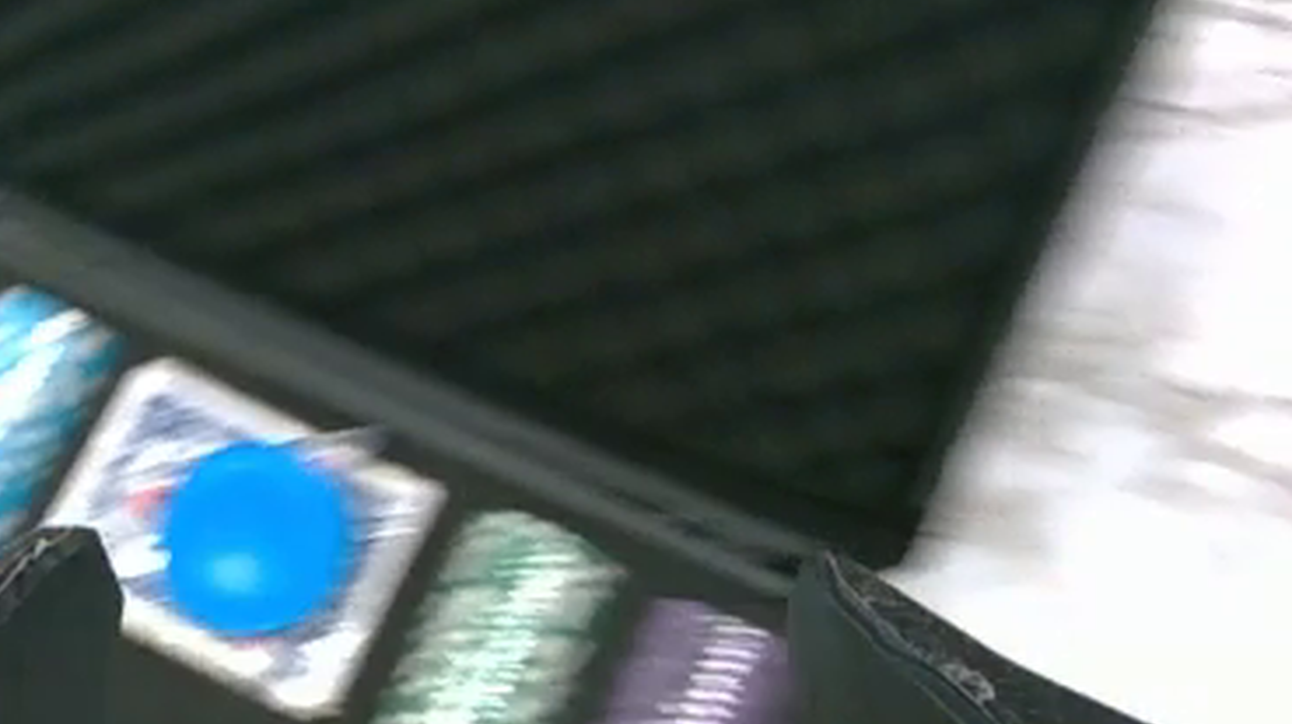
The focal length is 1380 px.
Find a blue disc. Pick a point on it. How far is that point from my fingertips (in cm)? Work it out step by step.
Where the fingertips would meet: at (436, 595), depth ≈ 14.9 cm
Blue disc: at (257, 529), depth ≈ 34.3 cm
Ahead = object depth - fingertip depth = 34.3 - 14.9 = 19.4 cm
Right of the fingertips ≈ -5.2 cm
Down from the fingertips ≈ 0.9 cm
Straight-line distance = sqrt(ahead^2 + right^2 + down^2) = sqrt(19.4^2 + (-5.2)^2 + 0.9^2) = 20.1 cm
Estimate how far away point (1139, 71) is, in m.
0.296
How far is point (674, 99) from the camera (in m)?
0.344
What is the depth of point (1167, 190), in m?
0.421
